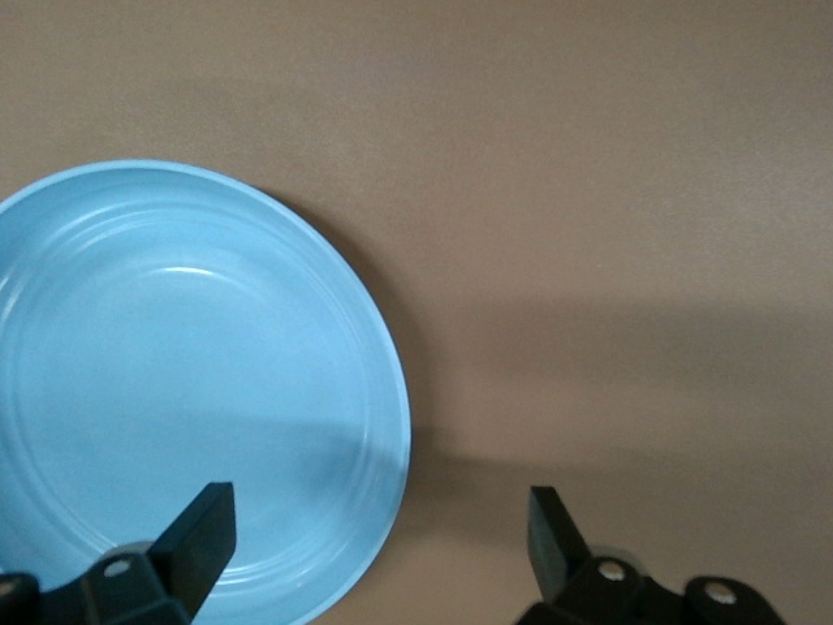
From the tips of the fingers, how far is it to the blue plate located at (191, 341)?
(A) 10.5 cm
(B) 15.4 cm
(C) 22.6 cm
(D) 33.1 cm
A
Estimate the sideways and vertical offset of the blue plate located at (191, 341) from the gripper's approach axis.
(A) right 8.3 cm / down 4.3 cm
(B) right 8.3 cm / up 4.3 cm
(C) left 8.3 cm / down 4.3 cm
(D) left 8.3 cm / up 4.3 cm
D
